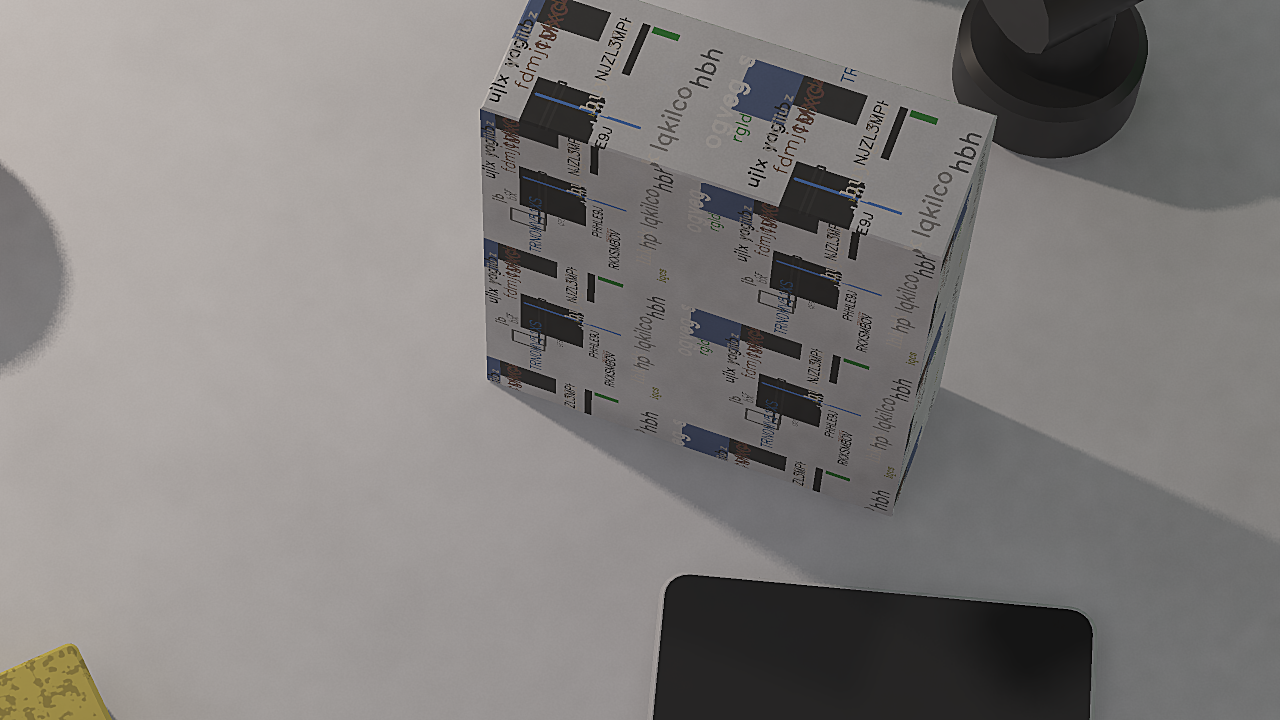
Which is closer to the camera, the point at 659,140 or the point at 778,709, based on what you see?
the point at 659,140

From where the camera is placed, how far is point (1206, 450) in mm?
1398

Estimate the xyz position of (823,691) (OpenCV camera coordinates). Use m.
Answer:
(0.066, 0.118, 1.342)

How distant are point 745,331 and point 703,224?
0.219 feet

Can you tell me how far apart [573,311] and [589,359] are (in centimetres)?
3.3

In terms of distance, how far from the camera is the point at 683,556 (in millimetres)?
1373

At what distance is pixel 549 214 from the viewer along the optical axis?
50.16 inches

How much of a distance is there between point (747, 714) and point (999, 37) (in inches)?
11.29

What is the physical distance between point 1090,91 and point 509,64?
287mm

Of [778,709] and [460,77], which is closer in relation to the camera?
[778,709]

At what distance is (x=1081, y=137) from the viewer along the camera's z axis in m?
1.44

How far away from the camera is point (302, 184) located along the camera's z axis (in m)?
1.44

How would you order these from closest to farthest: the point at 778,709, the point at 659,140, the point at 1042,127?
1. the point at 659,140
2. the point at 778,709
3. the point at 1042,127

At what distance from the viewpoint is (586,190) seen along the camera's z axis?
49.23 inches

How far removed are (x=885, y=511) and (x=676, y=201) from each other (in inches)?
7.73

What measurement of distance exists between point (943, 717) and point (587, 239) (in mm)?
218

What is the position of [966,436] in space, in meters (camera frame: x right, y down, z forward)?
(0.122, 0.028, 1.398)

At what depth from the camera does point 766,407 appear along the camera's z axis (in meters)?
1.34

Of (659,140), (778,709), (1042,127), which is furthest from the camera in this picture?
(1042,127)

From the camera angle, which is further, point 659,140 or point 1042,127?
point 1042,127

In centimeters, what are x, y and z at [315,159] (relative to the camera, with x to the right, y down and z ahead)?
(-12.5, -7.7, 144.6)

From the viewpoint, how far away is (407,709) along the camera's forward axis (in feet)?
4.41

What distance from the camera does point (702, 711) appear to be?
1.34 metres
